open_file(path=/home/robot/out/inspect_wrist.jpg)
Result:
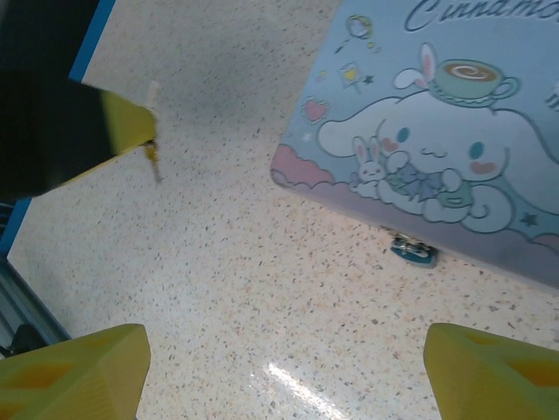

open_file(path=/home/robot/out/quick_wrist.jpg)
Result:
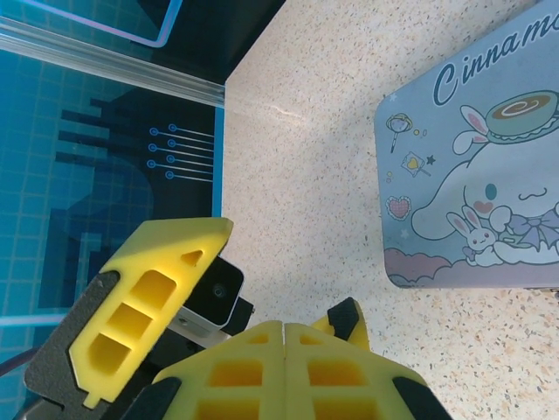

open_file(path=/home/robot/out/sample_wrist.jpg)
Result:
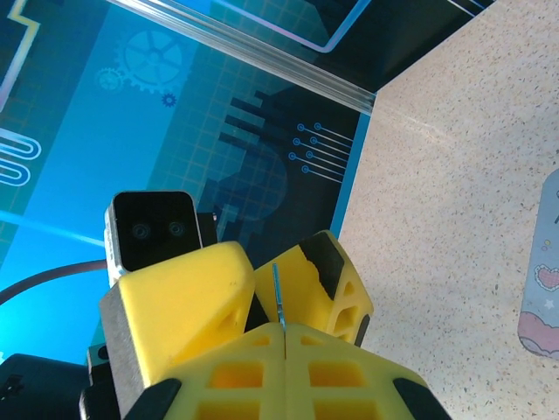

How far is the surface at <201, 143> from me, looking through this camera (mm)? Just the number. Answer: 743
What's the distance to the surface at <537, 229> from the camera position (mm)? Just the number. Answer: 237
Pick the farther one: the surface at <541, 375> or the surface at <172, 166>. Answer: surface at <172, 166>
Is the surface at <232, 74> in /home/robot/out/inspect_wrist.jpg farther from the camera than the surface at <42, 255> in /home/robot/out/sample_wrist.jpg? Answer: No
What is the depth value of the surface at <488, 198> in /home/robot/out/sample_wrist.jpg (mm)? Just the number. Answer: 382
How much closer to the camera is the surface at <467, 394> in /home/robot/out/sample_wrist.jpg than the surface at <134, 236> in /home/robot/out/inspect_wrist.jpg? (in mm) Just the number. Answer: 56
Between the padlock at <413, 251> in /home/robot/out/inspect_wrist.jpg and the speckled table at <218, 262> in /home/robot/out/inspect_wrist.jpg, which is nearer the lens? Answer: padlock
